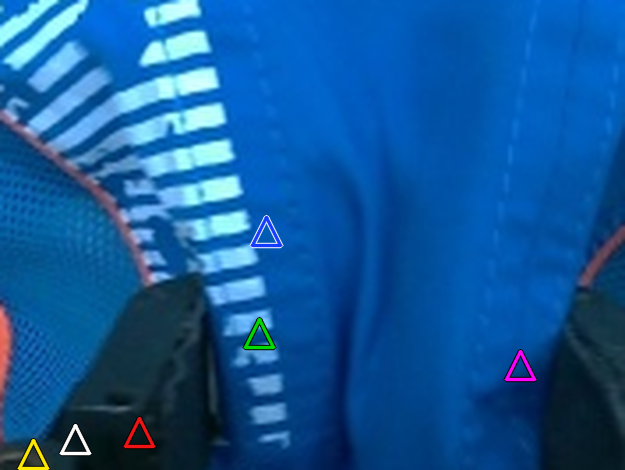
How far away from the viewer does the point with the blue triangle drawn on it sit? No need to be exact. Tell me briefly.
Roughly 94 millimeters from the viewpoint.

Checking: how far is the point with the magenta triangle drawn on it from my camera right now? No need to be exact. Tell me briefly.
Roughly 88 millimeters.

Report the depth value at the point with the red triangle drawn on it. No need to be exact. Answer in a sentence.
I'd estimate 69 millimeters.

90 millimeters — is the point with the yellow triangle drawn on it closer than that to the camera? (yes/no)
yes

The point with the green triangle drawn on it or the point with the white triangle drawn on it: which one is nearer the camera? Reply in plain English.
Should be the point with the white triangle drawn on it.

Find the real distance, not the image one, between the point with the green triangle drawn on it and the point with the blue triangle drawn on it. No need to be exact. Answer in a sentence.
I get 13 millimeters.

